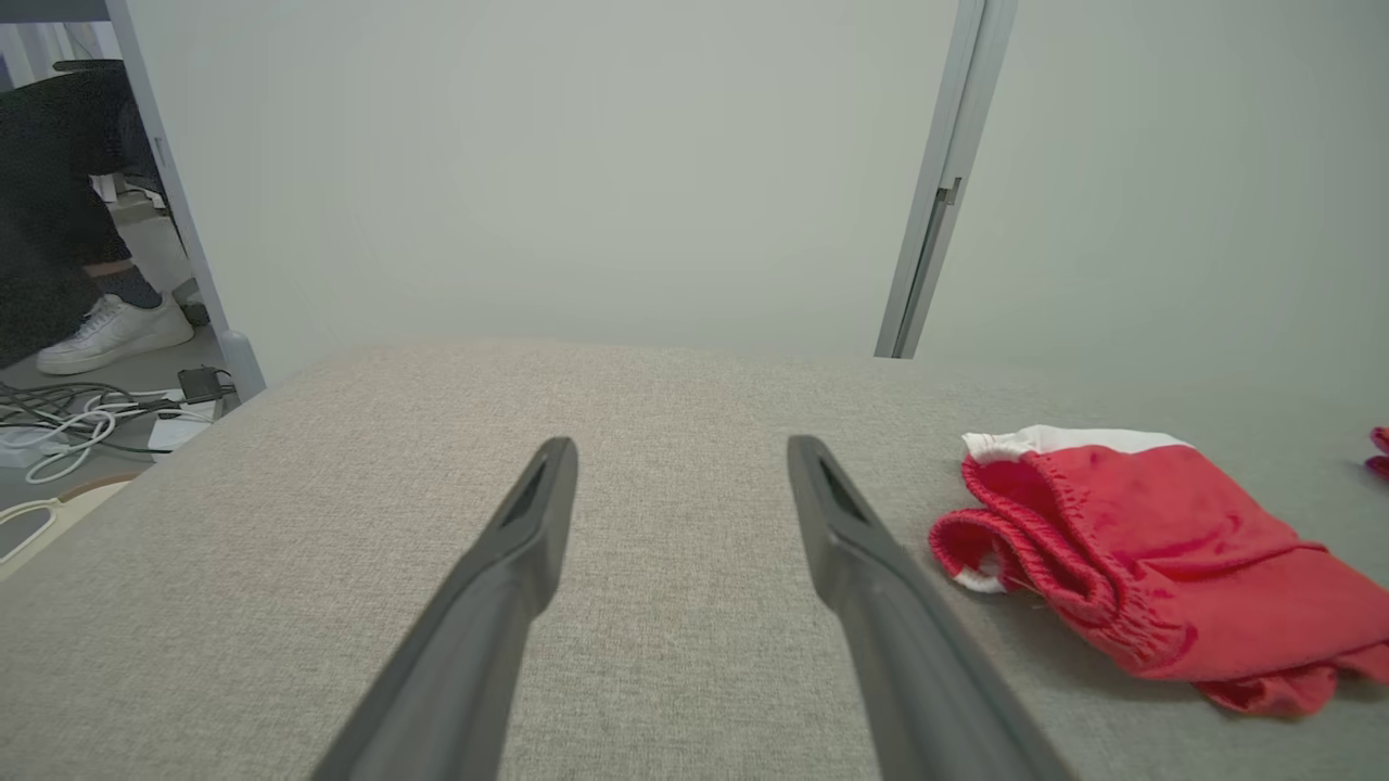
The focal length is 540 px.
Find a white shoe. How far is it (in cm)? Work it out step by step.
Location: (115, 330)
Endpoints: (100, 299), (119, 360)
Size in pixels = √((119 − 100)² + (360 − 299)²) = 64 px
Real size ≈ 13.8 cm
Depth = focal length × real size ÷ size in pixels = 540 × 13.8 ÷ 64 = 116.4 cm
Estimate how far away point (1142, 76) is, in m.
0.607
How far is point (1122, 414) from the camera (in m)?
0.403
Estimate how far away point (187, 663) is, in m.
0.201
